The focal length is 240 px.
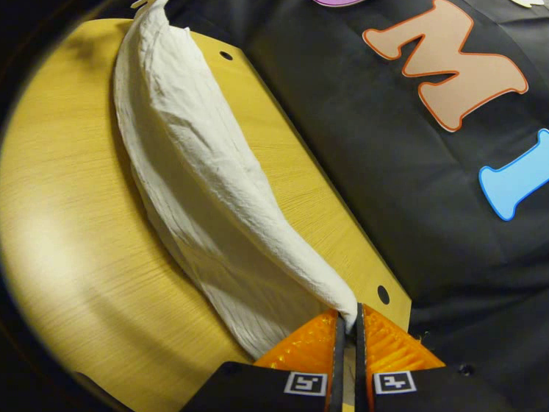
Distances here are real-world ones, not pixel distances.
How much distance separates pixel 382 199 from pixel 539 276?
61.4 centimetres

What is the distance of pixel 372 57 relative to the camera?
44.5 cm

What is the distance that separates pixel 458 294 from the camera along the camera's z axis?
49.2 centimetres

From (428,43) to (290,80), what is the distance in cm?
39.1

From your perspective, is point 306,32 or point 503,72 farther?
point 306,32

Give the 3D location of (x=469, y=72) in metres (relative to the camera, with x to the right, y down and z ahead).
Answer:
(0.403, -0.361, 0.309)

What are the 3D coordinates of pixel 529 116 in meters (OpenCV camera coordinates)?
(0.567, -0.259, 0.261)

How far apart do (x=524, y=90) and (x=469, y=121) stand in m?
0.20

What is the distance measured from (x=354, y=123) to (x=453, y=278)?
552 millimetres

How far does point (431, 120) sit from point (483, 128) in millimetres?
133

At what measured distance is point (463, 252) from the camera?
44.9cm

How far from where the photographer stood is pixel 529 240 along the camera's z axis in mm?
336

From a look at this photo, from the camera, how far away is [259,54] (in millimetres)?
624

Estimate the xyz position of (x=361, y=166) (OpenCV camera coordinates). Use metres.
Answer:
(0.207, -0.110, 0.531)

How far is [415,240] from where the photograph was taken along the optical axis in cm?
51.5

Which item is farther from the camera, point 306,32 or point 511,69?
point 306,32

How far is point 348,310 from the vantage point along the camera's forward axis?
0.380 ft

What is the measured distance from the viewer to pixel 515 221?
1.160 ft

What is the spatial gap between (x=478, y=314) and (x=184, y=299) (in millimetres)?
817

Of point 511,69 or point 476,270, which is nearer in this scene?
point 511,69

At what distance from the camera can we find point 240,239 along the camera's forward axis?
15.9 cm
